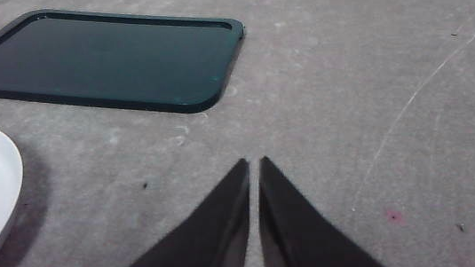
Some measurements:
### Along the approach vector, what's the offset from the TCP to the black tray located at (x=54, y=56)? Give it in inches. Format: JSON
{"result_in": 11.1}

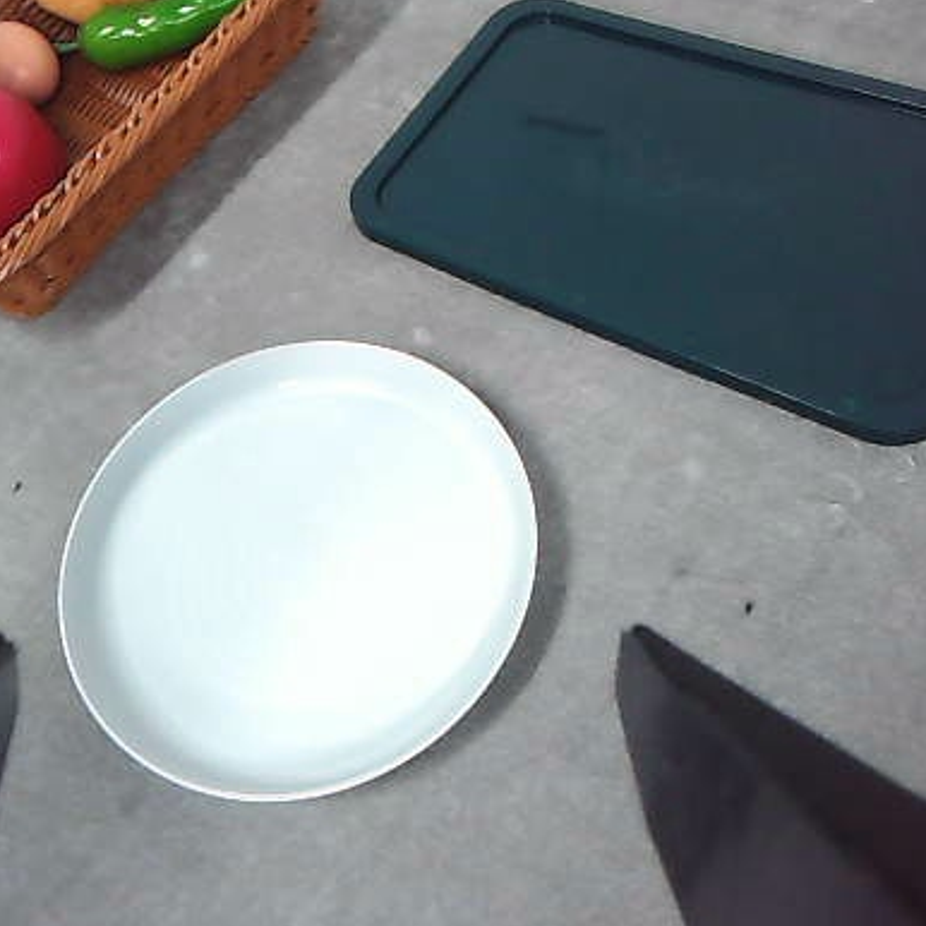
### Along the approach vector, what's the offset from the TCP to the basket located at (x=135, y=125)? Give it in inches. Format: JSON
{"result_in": 15.9}

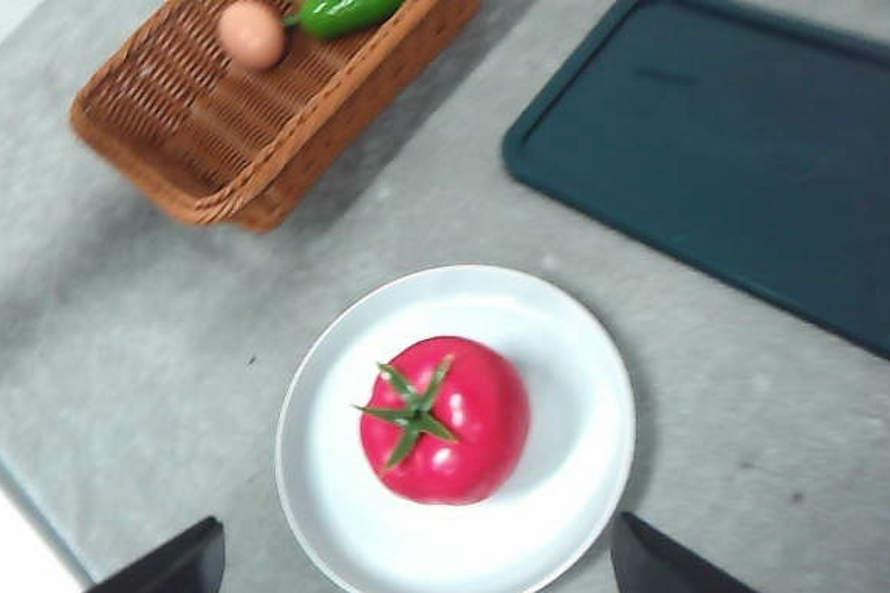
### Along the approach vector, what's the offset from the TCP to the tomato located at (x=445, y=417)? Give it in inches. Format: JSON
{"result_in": 6.9}

